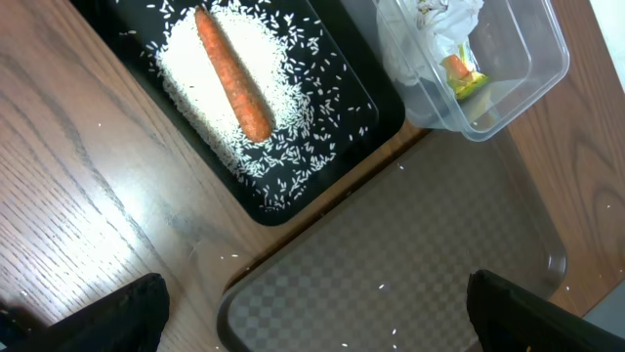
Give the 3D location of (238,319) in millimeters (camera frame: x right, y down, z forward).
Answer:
(-82, 154, 341)

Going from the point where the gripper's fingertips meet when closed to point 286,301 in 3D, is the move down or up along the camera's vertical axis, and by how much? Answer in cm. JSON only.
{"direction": "down", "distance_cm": 10.5}

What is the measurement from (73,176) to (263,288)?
21.2 cm

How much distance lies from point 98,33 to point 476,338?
1.812 ft

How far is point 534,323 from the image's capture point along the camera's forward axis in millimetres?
68

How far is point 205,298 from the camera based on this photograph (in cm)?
33.2

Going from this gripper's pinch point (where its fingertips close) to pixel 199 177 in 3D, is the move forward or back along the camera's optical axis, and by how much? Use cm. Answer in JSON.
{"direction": "forward", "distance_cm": 22.0}

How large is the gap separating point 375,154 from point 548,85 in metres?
0.173

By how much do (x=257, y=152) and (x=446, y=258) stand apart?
270 millimetres

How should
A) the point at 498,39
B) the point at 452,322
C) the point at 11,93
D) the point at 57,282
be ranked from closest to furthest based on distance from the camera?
the point at 11,93 < the point at 57,282 < the point at 498,39 < the point at 452,322

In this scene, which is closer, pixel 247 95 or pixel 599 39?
pixel 247 95

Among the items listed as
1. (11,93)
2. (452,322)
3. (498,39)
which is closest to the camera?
(11,93)

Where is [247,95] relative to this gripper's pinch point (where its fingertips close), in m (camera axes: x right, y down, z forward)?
(-0.061, -0.108, 0.196)

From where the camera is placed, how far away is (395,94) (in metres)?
0.316

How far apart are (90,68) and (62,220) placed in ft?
0.462

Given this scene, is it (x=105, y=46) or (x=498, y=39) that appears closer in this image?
(x=105, y=46)

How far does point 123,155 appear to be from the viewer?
29.5 cm

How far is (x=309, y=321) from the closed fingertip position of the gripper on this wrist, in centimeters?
29.7

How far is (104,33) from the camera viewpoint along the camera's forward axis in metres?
0.274

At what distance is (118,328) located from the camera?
73 mm

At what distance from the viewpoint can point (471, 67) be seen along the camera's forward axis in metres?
0.363

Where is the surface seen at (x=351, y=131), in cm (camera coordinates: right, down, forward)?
(3.9, -4.9, 34.5)

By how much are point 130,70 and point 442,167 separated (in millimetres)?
341

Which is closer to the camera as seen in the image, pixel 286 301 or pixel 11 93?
pixel 11 93

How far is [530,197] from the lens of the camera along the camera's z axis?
0.421 m

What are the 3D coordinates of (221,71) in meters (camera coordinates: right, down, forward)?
(-0.085, -0.094, 0.286)

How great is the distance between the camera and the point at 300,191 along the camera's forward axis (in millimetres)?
339
